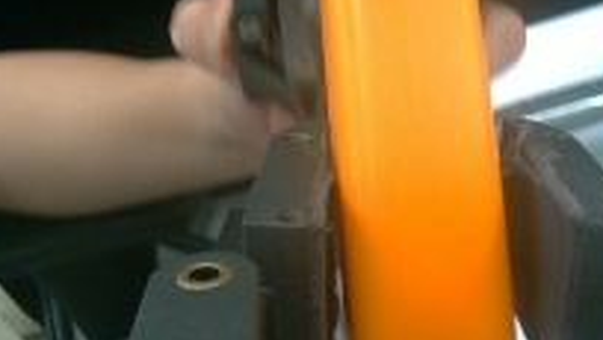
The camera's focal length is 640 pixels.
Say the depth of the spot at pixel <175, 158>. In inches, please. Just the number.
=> 14.7
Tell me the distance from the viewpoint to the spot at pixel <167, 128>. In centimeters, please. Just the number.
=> 36.6
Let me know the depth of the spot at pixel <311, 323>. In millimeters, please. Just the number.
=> 77
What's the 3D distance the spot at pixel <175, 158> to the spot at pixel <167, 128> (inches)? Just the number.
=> 0.7
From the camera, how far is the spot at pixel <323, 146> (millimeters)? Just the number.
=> 99
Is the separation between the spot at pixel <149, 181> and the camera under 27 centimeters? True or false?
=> False
